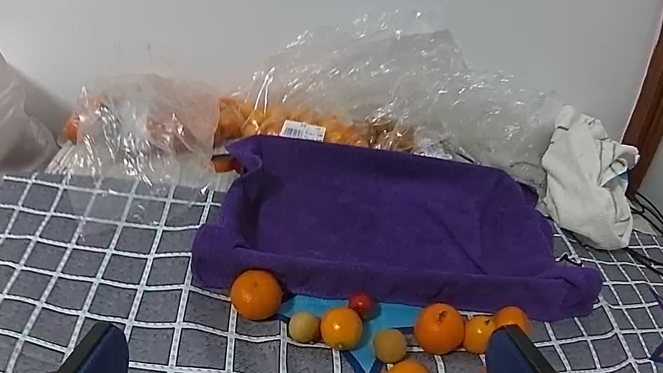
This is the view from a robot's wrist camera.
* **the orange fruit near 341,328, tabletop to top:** 2.2 centimeters
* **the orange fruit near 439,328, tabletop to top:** 3.0 centimeters
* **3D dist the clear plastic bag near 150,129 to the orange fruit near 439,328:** 37.4 centimeters
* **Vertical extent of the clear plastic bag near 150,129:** 7.8 centimeters
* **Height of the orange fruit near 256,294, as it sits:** 2.6 centimeters
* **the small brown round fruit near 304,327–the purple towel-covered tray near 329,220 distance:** 15.1 centimeters
